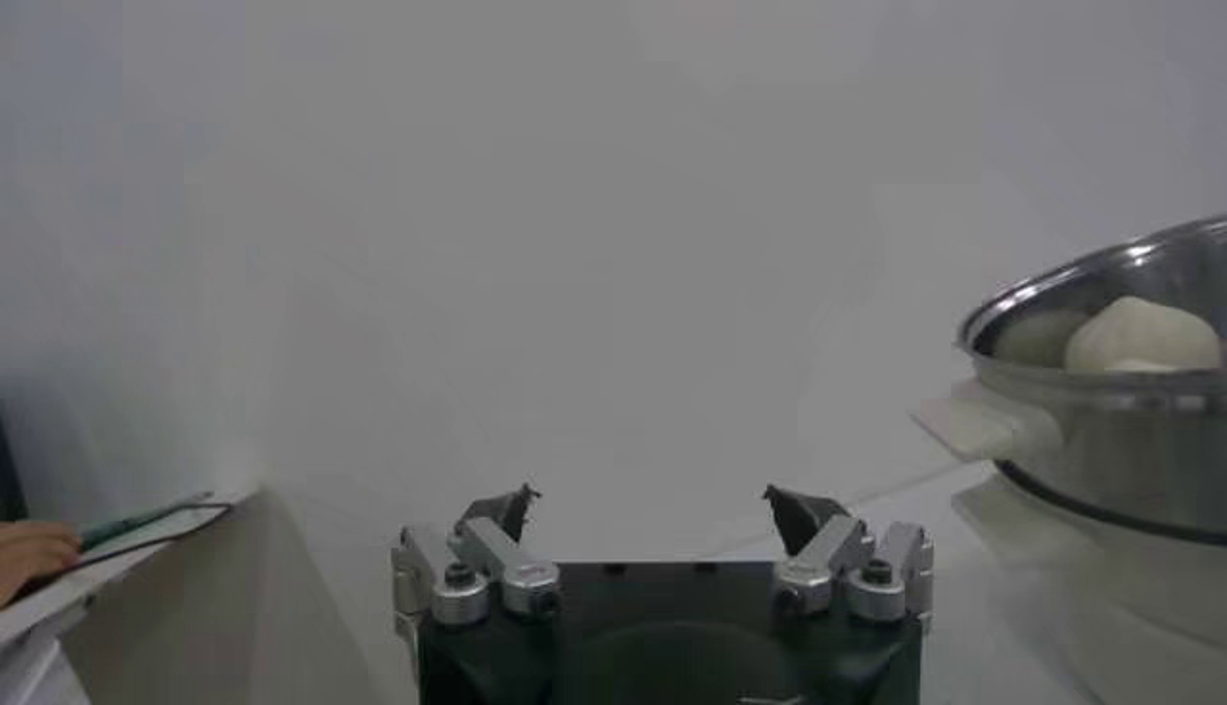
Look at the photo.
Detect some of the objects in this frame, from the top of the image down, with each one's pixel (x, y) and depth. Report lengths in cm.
1. white steamed bun: [1130, 334]; 37.8 cm
2. metal steamer pot: [1132, 449]; 27.2 cm
3. green pen: [94, 537]; 64.1 cm

